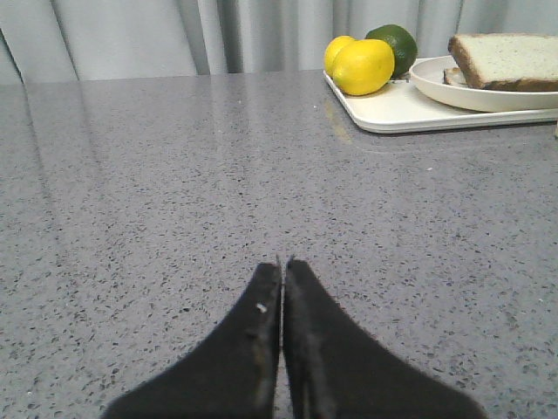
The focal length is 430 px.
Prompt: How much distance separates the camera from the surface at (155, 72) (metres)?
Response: 0.681 metres

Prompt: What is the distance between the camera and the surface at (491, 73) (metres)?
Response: 0.414 metres

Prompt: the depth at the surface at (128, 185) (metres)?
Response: 0.340 metres

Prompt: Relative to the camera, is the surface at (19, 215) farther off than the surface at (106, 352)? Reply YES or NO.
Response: YES

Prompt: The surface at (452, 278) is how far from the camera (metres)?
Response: 0.218 metres

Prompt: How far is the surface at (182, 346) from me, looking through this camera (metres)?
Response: 0.191 metres

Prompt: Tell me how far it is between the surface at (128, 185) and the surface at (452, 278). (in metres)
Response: 0.245 metres

